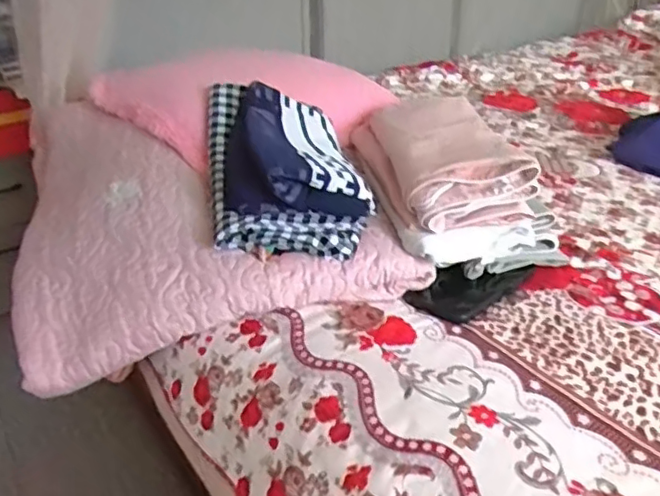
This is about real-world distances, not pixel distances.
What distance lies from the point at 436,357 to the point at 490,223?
0.17 m

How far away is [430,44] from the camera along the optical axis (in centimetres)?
200.7

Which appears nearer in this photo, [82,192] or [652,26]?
[82,192]

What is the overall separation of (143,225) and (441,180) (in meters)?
0.32

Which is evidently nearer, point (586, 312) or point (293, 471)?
point (293, 471)

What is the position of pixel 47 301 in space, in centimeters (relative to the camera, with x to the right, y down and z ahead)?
(-28.8, 5.5, 61.5)

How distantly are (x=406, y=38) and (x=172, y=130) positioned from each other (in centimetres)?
136.5

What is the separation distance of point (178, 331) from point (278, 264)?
0.393ft

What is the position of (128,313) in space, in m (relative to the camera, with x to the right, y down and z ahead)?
(-0.199, 0.065, 0.597)

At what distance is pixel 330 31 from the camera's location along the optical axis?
1.67m

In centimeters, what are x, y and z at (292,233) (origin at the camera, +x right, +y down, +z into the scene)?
(-3.8, -1.5, 60.6)

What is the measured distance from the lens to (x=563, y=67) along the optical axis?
58.42 inches

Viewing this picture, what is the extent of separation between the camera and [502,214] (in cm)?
64.0

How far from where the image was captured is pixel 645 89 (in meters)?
1.33

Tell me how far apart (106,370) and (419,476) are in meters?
0.34

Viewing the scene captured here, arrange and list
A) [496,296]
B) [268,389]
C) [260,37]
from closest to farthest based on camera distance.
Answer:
[268,389]
[496,296]
[260,37]

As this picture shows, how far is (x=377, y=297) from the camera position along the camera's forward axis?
646 mm

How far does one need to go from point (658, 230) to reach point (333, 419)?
21.29 inches

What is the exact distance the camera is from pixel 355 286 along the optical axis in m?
0.63

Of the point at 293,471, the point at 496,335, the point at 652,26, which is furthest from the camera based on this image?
the point at 652,26

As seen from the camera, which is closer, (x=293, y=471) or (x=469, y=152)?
(x=293, y=471)

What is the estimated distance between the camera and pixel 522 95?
1301 millimetres

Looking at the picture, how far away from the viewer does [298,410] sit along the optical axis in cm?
50.5
